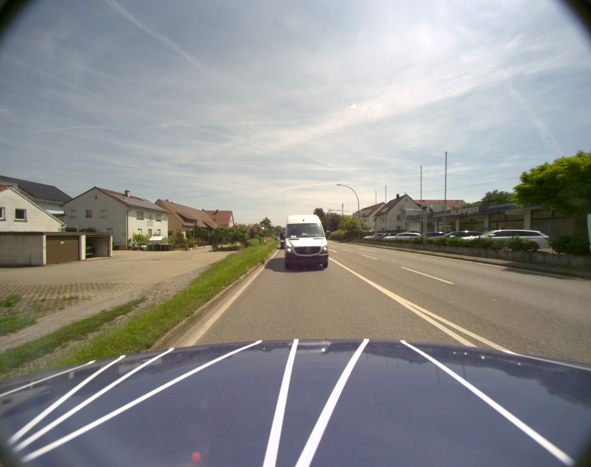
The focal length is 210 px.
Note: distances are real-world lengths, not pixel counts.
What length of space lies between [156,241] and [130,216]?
17.8 feet

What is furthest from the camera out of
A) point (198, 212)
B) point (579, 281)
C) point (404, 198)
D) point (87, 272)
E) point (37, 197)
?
point (198, 212)

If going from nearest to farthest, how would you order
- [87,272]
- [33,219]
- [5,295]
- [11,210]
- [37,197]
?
1. [5,295]
2. [87,272]
3. [11,210]
4. [33,219]
5. [37,197]

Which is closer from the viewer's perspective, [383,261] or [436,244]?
[383,261]

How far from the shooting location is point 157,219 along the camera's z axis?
38.3 meters

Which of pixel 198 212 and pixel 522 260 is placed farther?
pixel 198 212

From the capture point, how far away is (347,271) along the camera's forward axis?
9.05 metres

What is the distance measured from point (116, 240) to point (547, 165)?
143ft

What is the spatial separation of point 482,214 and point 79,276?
3495 centimetres

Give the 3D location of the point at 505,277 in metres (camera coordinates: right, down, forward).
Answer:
(7.28, 1.45, 7.22)

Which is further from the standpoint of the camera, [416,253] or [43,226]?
[43,226]

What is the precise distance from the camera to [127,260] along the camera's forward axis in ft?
65.7

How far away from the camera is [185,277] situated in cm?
1079

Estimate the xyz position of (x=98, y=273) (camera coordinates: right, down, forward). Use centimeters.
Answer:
(-1185, 225, 1242)

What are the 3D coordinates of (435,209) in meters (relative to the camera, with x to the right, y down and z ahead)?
(49.61, -9.33, 74.02)

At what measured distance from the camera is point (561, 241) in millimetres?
7793

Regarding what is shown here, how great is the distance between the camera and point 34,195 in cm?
3041

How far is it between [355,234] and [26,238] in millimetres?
38385

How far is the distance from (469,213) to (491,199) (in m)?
33.8

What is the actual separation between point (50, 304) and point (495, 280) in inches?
571

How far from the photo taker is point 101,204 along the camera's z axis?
30.7 metres

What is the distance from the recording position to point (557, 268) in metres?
7.88

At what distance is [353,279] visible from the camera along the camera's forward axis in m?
7.50
